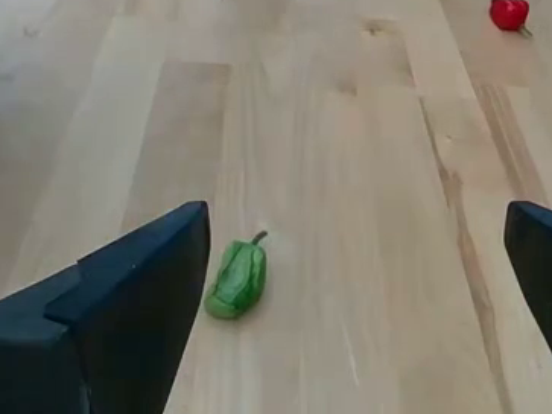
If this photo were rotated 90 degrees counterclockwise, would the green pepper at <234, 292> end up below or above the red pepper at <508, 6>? below
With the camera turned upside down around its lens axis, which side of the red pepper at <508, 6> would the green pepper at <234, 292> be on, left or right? right
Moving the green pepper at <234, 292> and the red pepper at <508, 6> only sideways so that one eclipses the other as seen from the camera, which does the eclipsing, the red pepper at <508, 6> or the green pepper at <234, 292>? the green pepper
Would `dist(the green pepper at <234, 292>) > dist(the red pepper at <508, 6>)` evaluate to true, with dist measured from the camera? no
